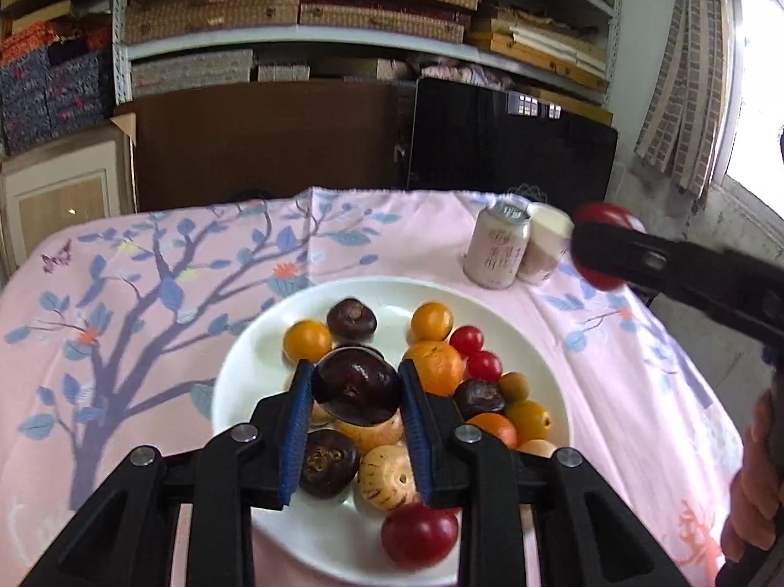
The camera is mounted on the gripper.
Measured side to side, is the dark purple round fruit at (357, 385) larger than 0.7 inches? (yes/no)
yes

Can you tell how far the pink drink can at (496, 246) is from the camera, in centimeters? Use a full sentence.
In this image, the depth of the pink drink can at (496, 246) is roughly 34.3 centimeters.

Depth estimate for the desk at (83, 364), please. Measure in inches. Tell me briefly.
The depth of the desk at (83, 364) is 9.2 inches.

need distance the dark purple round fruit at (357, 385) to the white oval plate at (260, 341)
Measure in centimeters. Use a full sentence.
The real-world distance between the dark purple round fruit at (357, 385) and the white oval plate at (260, 341) is approximately 16.5 centimeters.

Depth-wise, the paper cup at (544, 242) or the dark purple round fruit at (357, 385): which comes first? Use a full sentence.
In this photo, of the paper cup at (544, 242) and the dark purple round fruit at (357, 385), the one closer to the camera is the dark purple round fruit.

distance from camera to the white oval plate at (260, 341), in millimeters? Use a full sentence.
Looking through the camera, the white oval plate at (260, 341) is about 252 millimeters away.

